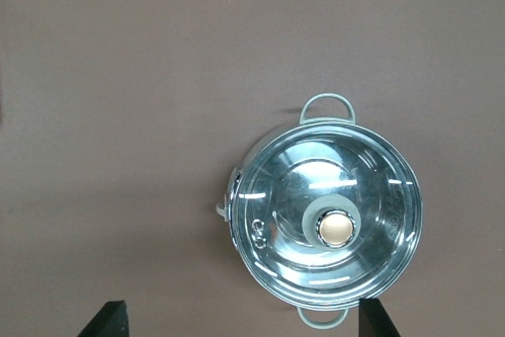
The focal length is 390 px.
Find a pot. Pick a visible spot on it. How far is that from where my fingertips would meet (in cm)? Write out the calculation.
Where the fingertips would meet: pixel (243, 306), depth: about 16.4 cm
Pot: pixel (322, 207), depth: about 45.3 cm
Forward = object depth - fingertip depth = 45.3 - 16.4 = 28.9 cm
Right of the fingertips: about 7.1 cm
Down from the fingertips: about -0.8 cm
Straight-line distance = sqrt(forward^2 + right^2 + down^2) = sqrt(28.9^2 + 7.1^2 + (-0.8)^2) = 29.8 cm
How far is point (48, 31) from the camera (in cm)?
58.6
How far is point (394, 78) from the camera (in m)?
0.608
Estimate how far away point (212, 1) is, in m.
0.590
